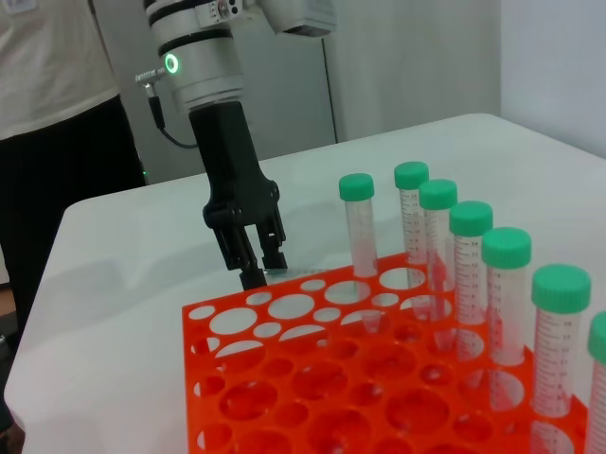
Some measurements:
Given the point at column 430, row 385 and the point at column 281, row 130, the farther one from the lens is the point at column 281, row 130.
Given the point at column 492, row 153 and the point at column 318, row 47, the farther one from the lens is the point at column 318, row 47.
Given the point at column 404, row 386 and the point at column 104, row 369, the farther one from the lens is the point at column 104, row 369.
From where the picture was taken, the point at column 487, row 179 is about 65.0 cm away.
